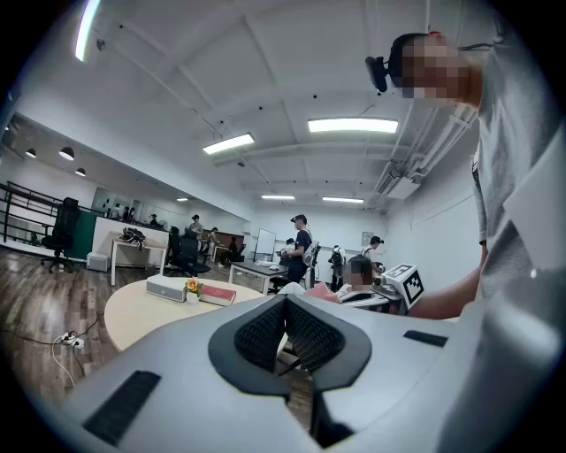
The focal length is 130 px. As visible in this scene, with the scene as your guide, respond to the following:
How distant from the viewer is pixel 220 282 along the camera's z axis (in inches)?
44.06

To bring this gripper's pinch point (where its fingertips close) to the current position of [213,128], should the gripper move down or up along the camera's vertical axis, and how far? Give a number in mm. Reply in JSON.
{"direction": "up", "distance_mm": 1919}

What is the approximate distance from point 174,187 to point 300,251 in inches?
137.64

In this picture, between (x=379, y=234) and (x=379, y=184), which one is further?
(x=379, y=234)

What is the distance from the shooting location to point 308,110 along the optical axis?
197.0 centimetres

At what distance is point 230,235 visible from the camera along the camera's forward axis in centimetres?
548.8

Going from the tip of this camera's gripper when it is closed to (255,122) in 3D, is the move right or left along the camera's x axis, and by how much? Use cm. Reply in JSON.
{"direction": "left", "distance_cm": 58.8}

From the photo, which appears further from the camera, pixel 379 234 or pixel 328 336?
pixel 379 234

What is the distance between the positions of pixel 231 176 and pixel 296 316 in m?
5.302

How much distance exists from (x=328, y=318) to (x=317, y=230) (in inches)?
200.40

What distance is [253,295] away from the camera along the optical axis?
1.008m

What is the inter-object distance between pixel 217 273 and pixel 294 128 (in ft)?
14.251

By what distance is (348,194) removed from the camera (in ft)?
13.064

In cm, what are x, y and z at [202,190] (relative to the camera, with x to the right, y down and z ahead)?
(-242.5, -117.8, 369.3)

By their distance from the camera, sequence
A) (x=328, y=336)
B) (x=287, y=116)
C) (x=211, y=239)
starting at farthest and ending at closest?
1. (x=211, y=239)
2. (x=287, y=116)
3. (x=328, y=336)

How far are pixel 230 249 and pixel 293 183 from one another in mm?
3566

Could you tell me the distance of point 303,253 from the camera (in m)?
2.064

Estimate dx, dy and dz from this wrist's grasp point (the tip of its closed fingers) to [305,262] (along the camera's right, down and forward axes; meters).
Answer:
(0.368, 0.476, 1.938)

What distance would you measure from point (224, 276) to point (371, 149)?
4.897 metres

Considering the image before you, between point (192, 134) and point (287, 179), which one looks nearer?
point (192, 134)

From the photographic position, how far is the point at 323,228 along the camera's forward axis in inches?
193.43

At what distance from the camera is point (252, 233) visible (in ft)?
19.195

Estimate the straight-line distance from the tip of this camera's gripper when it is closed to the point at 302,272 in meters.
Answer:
2.110

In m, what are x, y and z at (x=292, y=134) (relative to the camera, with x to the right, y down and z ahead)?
(0.238, -2.121, 2.614)

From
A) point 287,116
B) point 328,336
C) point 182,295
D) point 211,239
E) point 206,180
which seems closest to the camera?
point 328,336

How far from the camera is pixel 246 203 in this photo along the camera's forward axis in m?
5.601

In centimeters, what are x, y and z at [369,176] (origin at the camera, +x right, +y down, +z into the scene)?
(241.4, -144.4, 316.2)
